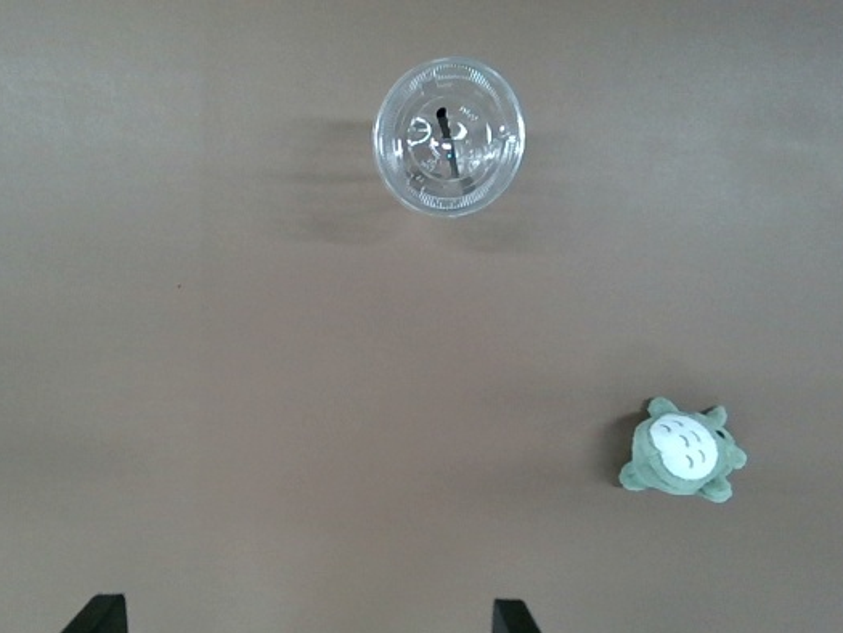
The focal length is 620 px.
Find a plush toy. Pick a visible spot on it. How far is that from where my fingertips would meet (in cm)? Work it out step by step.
Where the fingertips would meet: at (316, 614), depth: about 16.4 cm
Plush toy: at (683, 450), depth: about 54.4 cm
Forward = object depth - fingertip depth = 54.4 - 16.4 = 38.0 cm
Right of the fingertips: about 29.8 cm
Down from the fingertips: about -0.5 cm
Straight-line distance = sqrt(forward^2 + right^2 + down^2) = sqrt(38.0^2 + 29.8^2 + (-0.5)^2) = 48.3 cm
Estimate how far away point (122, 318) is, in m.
0.578
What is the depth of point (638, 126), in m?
0.531
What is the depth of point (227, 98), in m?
0.528
